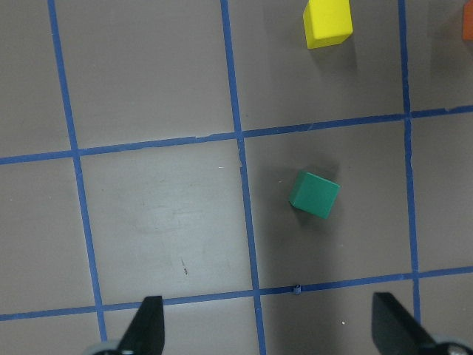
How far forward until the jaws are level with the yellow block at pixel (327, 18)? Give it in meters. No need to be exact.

~0.29 meters

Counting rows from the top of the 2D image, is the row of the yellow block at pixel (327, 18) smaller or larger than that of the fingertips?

smaller

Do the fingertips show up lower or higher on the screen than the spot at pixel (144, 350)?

higher

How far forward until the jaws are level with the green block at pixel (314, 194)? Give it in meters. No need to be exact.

~0.29 meters

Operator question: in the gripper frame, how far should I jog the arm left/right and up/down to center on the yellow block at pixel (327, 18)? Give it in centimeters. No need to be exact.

right 10 centimeters; up 23 centimeters

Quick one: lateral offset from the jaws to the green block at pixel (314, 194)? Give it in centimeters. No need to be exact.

right 8 centimeters

